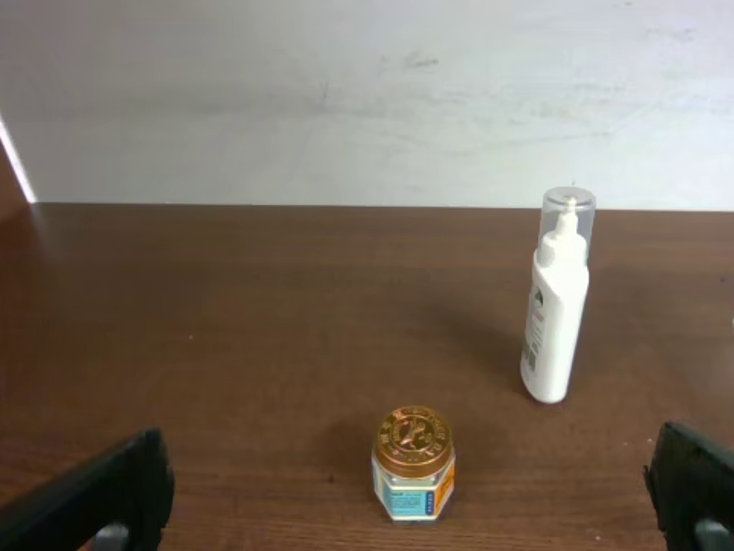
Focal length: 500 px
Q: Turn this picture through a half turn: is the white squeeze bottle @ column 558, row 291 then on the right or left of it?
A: left
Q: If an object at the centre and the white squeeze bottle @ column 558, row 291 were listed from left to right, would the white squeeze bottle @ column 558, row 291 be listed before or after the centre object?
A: after
